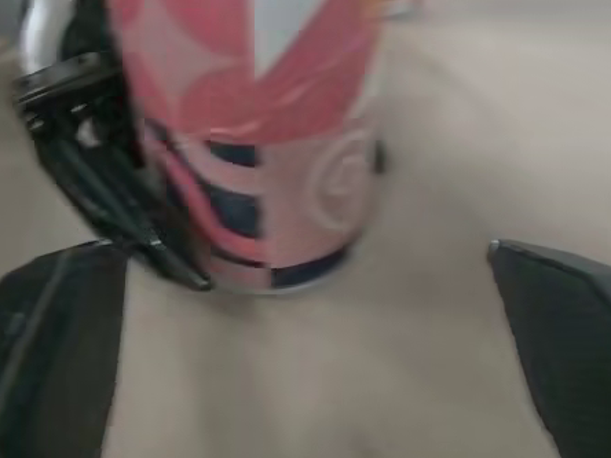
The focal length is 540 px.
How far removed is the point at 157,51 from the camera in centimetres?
11.1

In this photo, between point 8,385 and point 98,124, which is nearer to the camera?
point 8,385

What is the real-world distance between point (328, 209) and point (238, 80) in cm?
4.8

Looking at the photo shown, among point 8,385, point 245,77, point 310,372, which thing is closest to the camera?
point 8,385

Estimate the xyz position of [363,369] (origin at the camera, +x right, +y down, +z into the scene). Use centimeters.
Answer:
(1.5, 3.7, 14.5)

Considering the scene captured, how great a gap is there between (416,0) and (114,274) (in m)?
0.270

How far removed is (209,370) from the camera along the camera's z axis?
5.60 inches

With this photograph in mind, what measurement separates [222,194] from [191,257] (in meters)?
0.024

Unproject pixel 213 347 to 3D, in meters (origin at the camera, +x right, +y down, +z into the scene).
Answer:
(-0.025, 0.032, 0.147)

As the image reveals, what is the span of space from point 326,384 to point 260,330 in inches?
0.95

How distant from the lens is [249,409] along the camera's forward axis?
0.135 m

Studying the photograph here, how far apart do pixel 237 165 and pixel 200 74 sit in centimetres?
2.5

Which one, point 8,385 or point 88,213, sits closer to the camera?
point 8,385

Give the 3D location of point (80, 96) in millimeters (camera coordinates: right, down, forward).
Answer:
(-71, -42, 161)

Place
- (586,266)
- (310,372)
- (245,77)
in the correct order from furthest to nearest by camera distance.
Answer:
1. (310,372)
2. (245,77)
3. (586,266)

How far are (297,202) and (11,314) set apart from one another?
8.6 cm

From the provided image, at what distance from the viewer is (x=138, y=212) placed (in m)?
0.147

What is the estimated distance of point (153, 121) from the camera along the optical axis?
128 mm

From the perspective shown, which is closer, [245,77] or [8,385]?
[8,385]

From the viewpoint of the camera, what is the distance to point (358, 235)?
17.6cm

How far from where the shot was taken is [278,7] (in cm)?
10.2

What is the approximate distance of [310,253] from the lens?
0.155 m

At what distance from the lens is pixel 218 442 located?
12.8 cm
